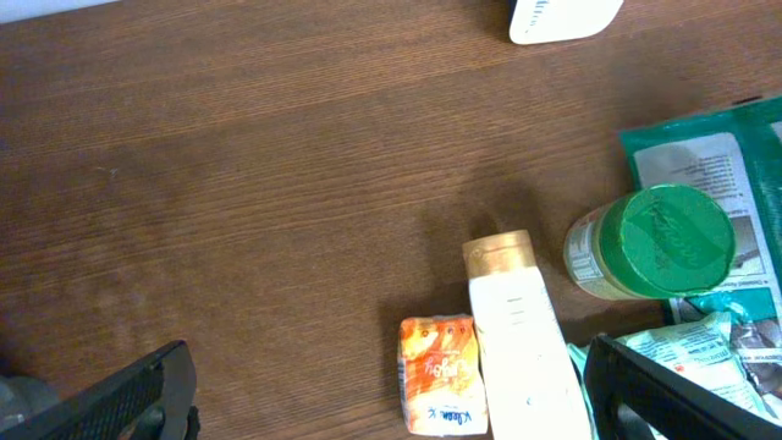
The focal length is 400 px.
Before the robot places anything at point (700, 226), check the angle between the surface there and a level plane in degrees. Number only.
3
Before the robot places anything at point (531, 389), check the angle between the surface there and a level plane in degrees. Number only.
7
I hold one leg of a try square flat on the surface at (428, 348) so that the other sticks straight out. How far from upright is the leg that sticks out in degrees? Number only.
17
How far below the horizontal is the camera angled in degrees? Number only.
77
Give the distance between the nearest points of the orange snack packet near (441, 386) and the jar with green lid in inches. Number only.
3.1
